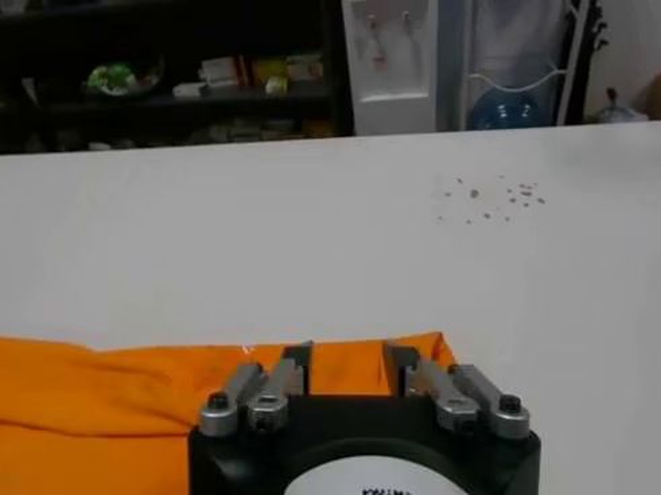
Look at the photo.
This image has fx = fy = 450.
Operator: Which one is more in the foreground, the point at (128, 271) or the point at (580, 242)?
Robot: Should be the point at (580, 242).
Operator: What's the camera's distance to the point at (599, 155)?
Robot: It's roughly 52.8 centimetres from the lens.
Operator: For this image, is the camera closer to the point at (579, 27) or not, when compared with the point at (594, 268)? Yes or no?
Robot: no
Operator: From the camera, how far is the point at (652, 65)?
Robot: Estimated at 165.7 centimetres.
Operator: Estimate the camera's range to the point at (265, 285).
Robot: That's 43.6 centimetres.
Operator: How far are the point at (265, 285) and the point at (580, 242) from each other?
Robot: Somewhere around 30.4 centimetres.
